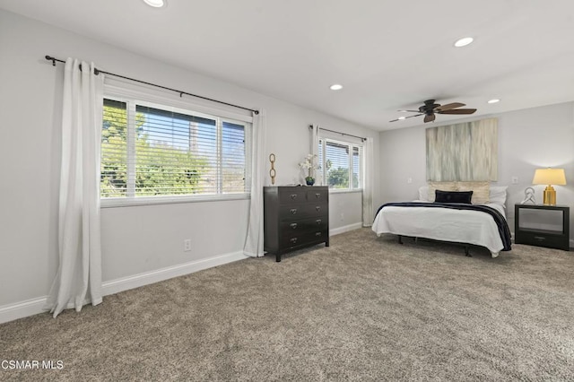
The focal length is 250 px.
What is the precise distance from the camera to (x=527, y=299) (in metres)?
2.29

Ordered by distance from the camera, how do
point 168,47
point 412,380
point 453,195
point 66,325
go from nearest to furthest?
point 412,380, point 66,325, point 168,47, point 453,195

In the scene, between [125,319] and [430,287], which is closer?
[125,319]

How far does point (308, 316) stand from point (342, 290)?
608 millimetres

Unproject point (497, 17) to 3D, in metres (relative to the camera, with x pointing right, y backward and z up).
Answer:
(1.73, -2.08, 1.42)

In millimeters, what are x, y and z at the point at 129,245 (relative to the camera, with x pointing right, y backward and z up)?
(-1628, -2625, -561)

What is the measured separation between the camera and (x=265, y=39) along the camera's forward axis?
7.89 ft

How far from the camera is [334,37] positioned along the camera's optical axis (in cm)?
237

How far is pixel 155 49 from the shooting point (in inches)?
102

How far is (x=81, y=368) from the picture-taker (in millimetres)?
1461

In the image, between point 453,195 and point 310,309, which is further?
point 453,195

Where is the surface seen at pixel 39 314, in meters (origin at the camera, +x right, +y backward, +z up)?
(-2.05, -2.10, -1.02)

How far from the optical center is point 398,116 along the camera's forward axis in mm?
5121

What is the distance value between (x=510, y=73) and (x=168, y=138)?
167 inches

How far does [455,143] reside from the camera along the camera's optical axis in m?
5.47

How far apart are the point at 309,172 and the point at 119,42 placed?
3.17 m

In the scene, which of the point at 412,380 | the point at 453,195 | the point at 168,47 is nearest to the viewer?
the point at 412,380

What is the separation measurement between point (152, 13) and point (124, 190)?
1.67 m

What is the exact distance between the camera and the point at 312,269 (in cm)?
315

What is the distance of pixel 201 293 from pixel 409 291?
6.65ft

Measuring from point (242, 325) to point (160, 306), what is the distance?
2.74ft

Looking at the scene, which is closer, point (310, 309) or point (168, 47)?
point (310, 309)

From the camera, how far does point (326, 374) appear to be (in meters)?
1.40
